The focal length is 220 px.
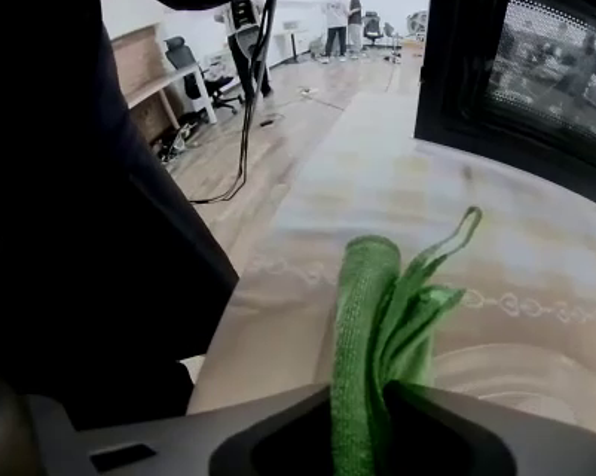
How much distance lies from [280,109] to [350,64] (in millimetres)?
2147

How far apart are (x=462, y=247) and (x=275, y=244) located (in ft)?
0.523

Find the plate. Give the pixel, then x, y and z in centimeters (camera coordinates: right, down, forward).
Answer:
(555, 363), at (16.6, 8.0, 7.1)

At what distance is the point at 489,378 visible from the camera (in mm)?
85

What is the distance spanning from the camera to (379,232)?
7.10 inches

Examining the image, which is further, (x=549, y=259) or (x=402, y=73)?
(x=402, y=73)

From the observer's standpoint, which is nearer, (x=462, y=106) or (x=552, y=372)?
(x=552, y=372)

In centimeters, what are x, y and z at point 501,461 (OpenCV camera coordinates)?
(4.5, 5.3, 2.2)

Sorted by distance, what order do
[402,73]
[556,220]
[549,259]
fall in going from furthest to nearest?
[402,73]
[556,220]
[549,259]

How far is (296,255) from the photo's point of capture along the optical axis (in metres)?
0.186

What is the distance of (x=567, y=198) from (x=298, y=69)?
485.1cm

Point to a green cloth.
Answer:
[367,341]

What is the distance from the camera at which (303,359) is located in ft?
0.428

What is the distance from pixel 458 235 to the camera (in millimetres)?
159

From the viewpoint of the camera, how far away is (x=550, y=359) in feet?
0.242

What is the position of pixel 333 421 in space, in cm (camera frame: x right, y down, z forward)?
(1.0, 7.1, 7.0)

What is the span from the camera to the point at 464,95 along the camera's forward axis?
176 millimetres

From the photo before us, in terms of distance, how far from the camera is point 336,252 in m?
0.178
